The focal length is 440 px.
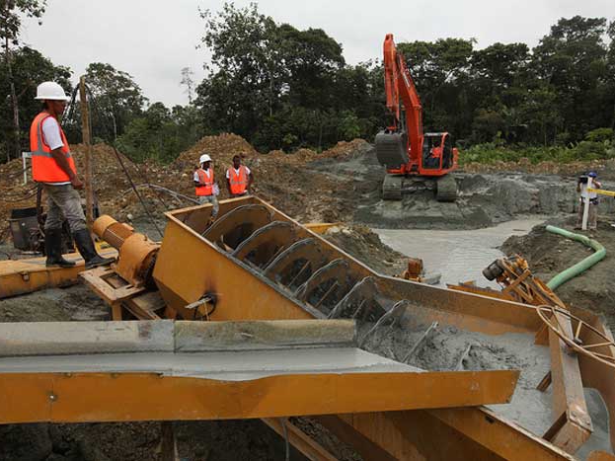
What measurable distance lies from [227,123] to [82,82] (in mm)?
25490

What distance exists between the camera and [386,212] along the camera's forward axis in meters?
13.0

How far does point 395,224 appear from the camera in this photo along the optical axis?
1257 cm

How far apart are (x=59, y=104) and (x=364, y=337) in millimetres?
2972

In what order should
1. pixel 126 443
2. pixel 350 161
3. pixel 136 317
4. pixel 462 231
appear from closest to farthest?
pixel 126 443, pixel 136 317, pixel 462 231, pixel 350 161

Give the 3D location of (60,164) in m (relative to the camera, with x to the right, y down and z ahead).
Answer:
(-1.93, -0.52, 3.46)

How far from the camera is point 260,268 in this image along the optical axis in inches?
137

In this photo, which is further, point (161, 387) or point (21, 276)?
point (21, 276)

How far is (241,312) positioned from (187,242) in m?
0.61

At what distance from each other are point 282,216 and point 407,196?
10520 mm

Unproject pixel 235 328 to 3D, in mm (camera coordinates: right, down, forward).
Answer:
(-313, 424, 1923)

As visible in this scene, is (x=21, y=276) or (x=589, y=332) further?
(x=21, y=276)

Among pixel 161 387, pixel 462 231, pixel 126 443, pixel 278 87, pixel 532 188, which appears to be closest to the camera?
pixel 161 387

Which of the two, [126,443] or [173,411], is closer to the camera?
[173,411]

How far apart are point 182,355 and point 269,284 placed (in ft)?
3.03

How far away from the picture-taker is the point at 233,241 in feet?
12.3

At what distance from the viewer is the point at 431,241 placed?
10.5m

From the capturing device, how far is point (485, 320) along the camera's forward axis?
300 centimetres

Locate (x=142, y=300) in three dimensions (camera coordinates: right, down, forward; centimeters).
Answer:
(-123, 52, 331)

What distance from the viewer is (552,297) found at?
11.1 ft

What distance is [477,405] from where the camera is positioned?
5.79 feet

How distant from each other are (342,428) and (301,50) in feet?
98.8

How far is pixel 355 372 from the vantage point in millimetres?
1706
